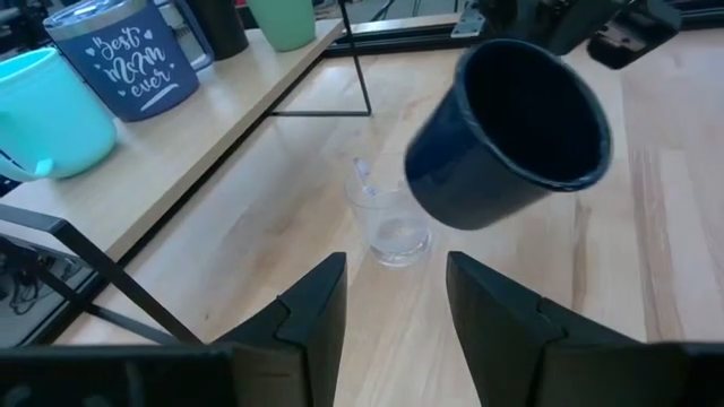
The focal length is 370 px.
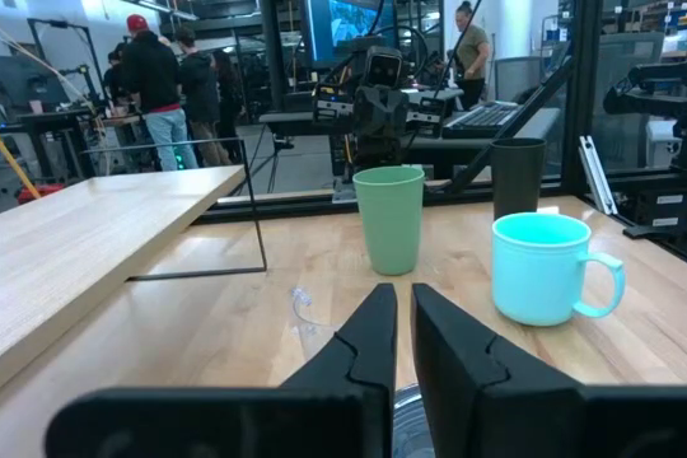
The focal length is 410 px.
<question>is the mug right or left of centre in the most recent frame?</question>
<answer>right</answer>
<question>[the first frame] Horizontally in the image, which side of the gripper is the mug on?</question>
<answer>left</answer>
